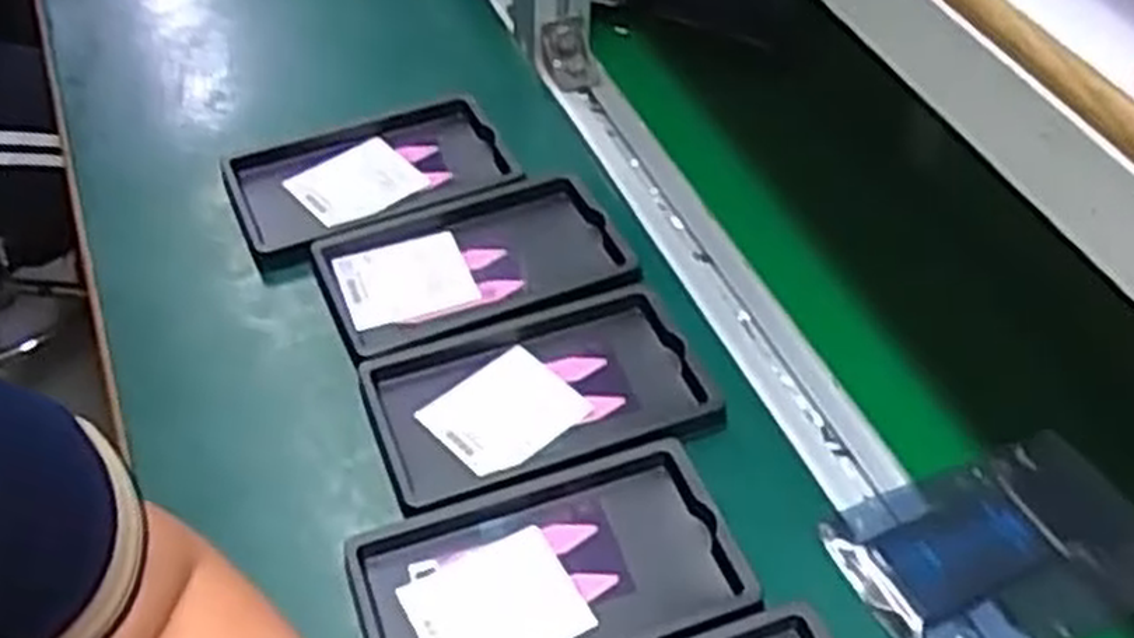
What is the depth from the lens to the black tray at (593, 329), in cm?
54.8
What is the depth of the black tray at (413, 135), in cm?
66.0
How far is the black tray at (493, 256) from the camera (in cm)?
61.2
